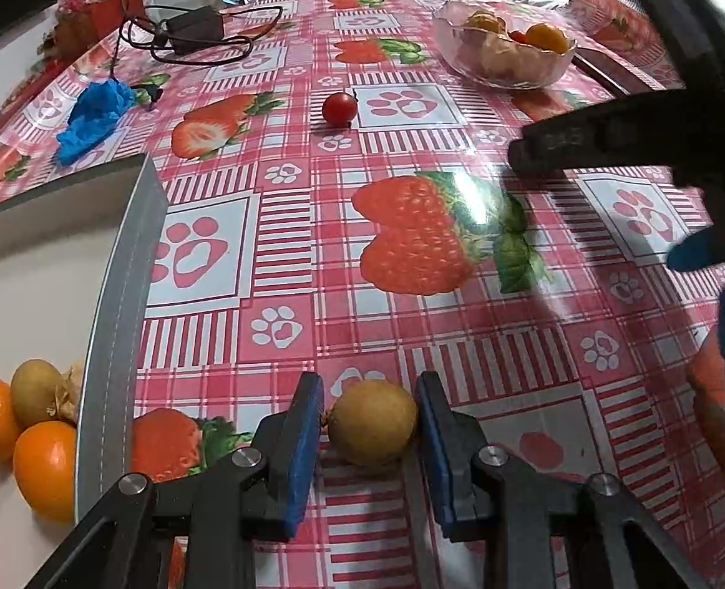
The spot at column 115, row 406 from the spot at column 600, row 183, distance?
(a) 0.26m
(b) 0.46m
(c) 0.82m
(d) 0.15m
a

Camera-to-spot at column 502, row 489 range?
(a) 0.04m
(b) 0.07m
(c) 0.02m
b

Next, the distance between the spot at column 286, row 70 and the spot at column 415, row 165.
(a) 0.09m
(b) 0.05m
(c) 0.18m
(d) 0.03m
c

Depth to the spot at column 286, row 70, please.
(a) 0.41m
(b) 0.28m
b

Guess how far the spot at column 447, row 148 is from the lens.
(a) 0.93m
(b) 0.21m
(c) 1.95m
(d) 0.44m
b

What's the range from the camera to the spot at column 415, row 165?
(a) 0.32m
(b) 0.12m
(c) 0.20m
c

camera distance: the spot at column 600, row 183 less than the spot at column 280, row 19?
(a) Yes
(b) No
a

